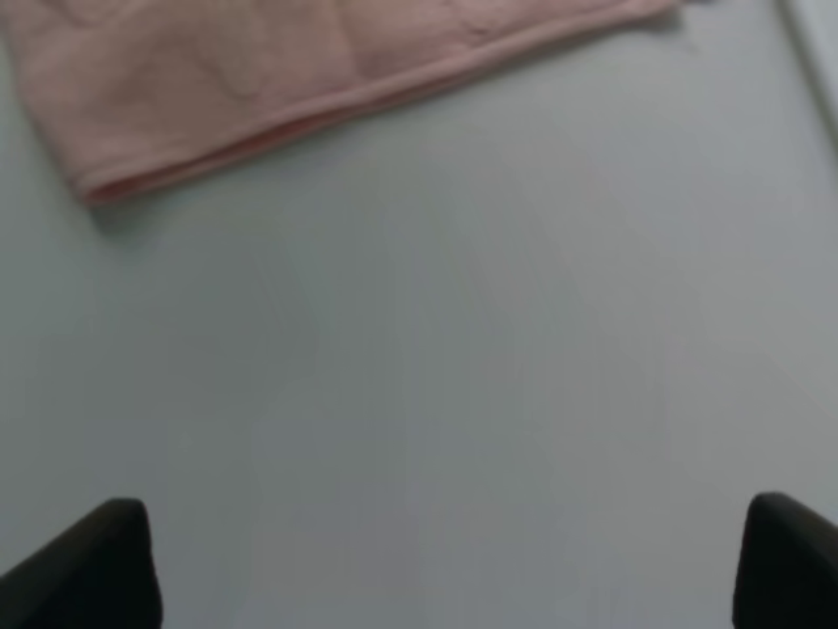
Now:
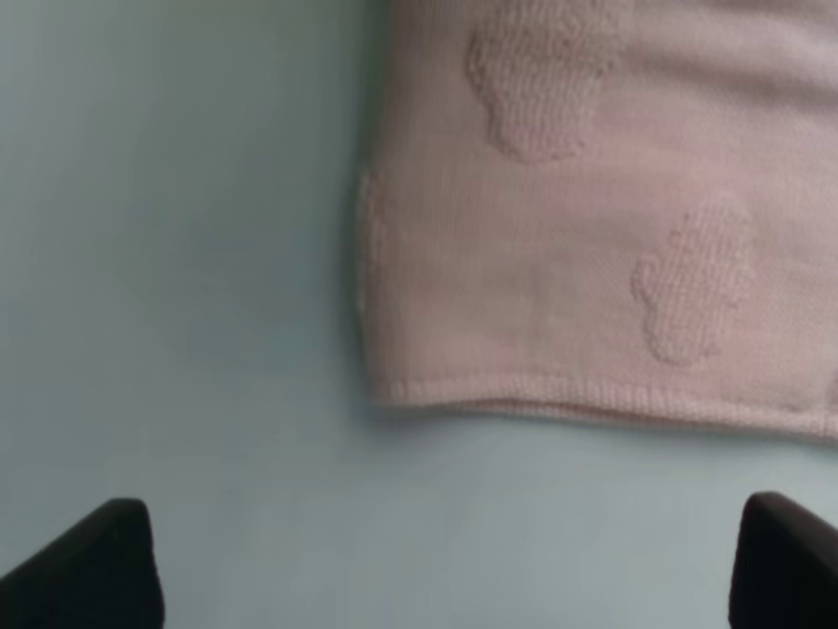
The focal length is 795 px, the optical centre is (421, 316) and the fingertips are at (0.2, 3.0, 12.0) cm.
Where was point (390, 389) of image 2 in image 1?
[77, 185]
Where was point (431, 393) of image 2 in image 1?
[104, 177]
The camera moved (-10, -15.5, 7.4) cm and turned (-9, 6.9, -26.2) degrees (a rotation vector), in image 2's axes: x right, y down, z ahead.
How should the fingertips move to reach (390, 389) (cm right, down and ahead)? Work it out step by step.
In image 1: (77, 185)
Lens distortion: small
With the camera's turn undone = (77, 185) rotated by (9, -6.9, 26.2) degrees = (73, -136)
Shift in y = -136 - 389 = -525 px
Pixels from centre = -136 - 316 = -452 px
Depth = (focal length * move down - pixels from centre * move ahead) / shift = (795 * (-15.5) - (-452) * 7.4) / (-525) = (-12322.5 - (-3344.8)) / (-525) = -8977.7 / (-525) = 17.1 cm
Right of the camera = (x - centre x) * depth / focal length = (390 - 421) * 17.1 / 795 = -0.7 cm
Down from the camera = (y - centre y) * depth / focal length = (389 - 316) * 17.1 / 795 = 1.6 cm
Offset = (right, down, depth) - fingertips = (-0.7, 1.6, 17.1) - (0.2, 3.0, 12.0) = (-0.9, -1.4, 5.1) cm
Between the fingers? no
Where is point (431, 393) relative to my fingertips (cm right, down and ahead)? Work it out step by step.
In image 1: (104, 177)
Lens distortion: small
With the camera's turn undone = (104, 177) rotated by (9, -6.9, 26.2) degrees = (105, -129)
Shift in y = -129 - 393 = -522 px
Pixels from centre = -129 - 316 = -445 px
Depth = (focal length * move down - pixels from centre * move ahead) / shift = (795 * (-15.5) - (-445) * 7.4) / (-522) = (-12322.5 - (-3293)) / (-522) = -9029.5 / (-522) = 17.3 cm
Right of the camera = (x - centre x) * depth / focal length = (431 - 421) * 17.3 / 795 = 0.2 cm
Down from the camera = (y - centre y) * depth / focal length = (393 - 316) * 17.3 / 795 = 1.7 cm
Offset = (right, down, depth) - fingertips = (0.2, 1.7, 17.3) - (0.2, 3.0, 12.0) = (0.0, -1.3, 5.3) cm
Between the fingers? no
